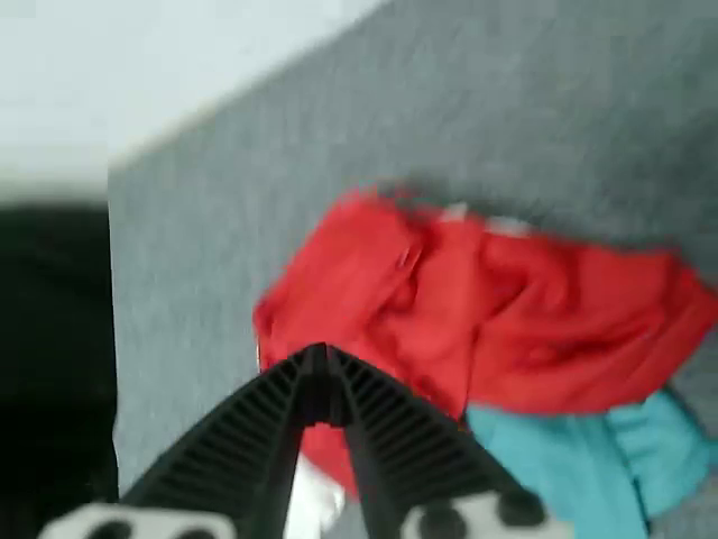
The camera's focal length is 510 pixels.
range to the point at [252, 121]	47.8 centimeters
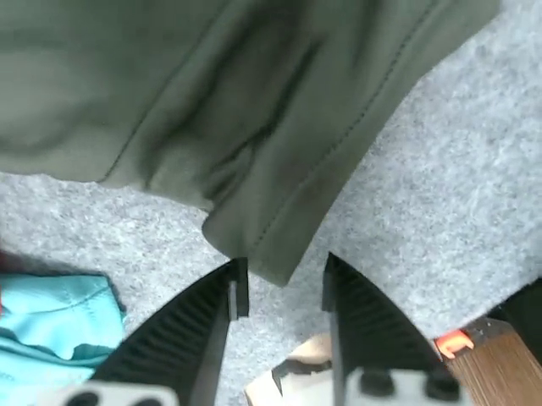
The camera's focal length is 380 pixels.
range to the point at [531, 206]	18.0 centimeters
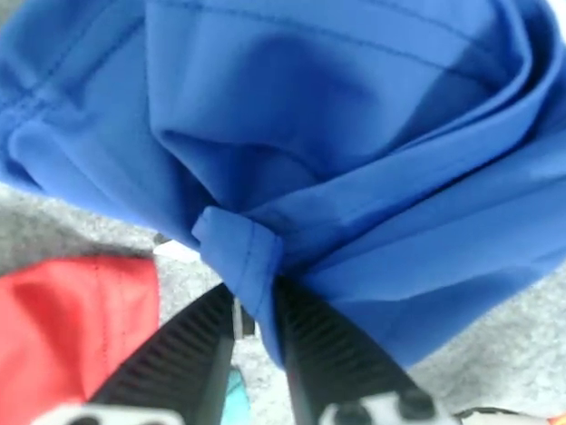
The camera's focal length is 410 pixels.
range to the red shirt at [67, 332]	12.7 centimeters
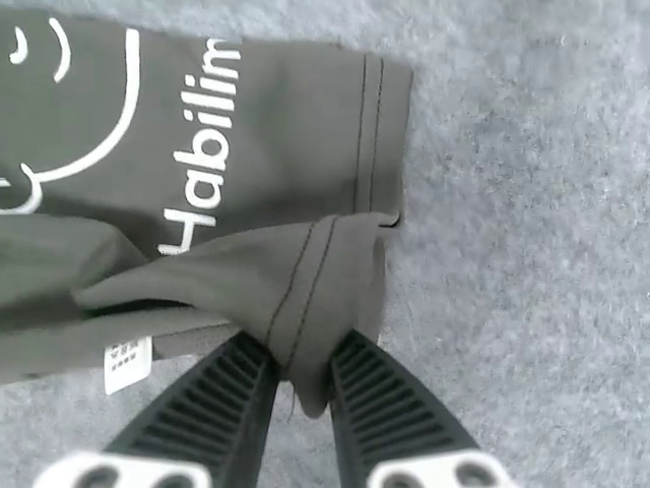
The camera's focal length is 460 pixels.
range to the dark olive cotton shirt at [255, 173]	17.3 centimeters
